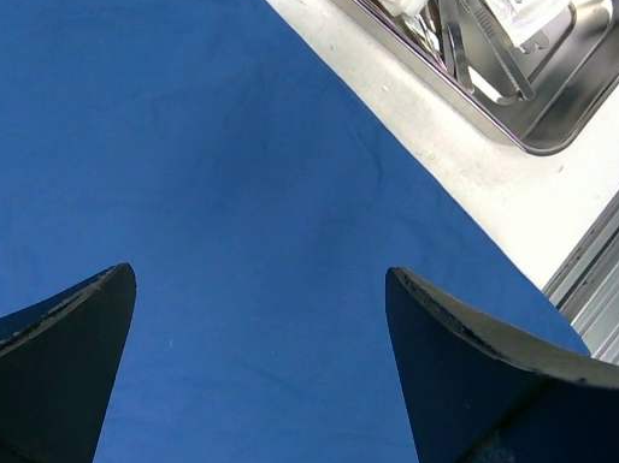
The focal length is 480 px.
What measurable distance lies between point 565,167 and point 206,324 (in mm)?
318

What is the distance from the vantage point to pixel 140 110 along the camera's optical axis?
327 mm

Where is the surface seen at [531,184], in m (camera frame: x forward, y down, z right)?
(0.398, -0.039, 0.181)

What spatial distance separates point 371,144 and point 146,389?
260mm

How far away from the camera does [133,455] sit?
0.376 m

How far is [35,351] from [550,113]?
1.300ft

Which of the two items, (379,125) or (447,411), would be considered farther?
(379,125)

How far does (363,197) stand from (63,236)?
0.226 m

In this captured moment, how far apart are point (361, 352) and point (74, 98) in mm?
294

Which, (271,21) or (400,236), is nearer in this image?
(271,21)

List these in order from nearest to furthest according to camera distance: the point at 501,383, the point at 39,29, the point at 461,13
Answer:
1. the point at 501,383
2. the point at 39,29
3. the point at 461,13

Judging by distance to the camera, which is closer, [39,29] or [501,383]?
[501,383]

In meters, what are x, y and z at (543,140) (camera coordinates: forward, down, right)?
(0.359, -0.068, 0.173)

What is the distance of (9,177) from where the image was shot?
1.050 feet

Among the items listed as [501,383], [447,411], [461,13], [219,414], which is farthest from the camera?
[219,414]

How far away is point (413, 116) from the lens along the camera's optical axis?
368 millimetres

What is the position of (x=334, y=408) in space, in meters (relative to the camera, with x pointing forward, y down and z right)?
(0.401, 0.148, 0.020)

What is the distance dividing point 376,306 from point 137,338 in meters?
0.190

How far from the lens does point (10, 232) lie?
327 millimetres

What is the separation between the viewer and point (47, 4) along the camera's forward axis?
30.3 cm

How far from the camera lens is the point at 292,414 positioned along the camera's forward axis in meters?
0.395

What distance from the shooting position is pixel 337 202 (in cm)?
36.7

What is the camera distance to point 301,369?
1.276 feet
